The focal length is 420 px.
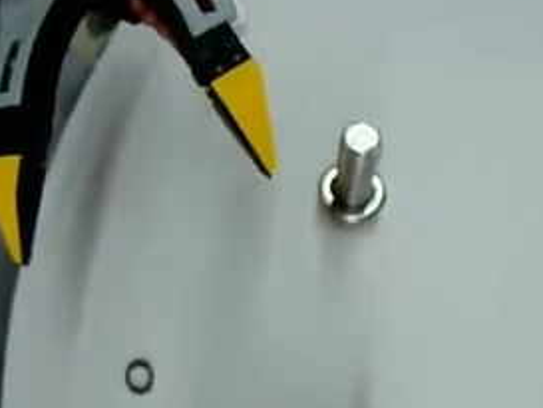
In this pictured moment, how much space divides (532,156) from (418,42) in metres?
0.124

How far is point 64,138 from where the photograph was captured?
11.56 inches

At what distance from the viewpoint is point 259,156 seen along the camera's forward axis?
7.03 inches

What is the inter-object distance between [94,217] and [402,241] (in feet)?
0.627

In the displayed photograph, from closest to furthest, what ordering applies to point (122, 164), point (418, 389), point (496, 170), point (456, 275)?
point (418, 389), point (456, 275), point (496, 170), point (122, 164)

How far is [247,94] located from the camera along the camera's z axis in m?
0.175

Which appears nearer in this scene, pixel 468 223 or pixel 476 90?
pixel 468 223

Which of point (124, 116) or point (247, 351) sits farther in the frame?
point (124, 116)

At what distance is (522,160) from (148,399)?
0.898 feet

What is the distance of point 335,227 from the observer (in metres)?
0.236

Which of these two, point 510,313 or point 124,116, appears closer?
point 510,313

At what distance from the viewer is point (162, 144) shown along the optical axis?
0.906ft

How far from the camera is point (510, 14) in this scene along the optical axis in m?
0.319

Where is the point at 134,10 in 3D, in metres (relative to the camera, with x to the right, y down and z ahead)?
(-0.080, -0.110, 0.212)

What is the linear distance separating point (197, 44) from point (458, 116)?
182 millimetres

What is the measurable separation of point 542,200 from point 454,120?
0.079 m

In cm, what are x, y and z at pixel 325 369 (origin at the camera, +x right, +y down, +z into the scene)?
(2.6, 8.3, 20.1)

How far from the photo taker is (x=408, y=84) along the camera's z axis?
0.281 m

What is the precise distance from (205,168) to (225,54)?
10.0 centimetres

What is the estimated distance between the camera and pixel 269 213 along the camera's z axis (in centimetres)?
24.4

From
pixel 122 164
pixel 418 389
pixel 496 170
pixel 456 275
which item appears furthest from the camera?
pixel 122 164

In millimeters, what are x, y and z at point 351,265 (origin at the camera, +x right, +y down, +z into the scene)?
(43, 33, 225)

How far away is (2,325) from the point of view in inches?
9.55
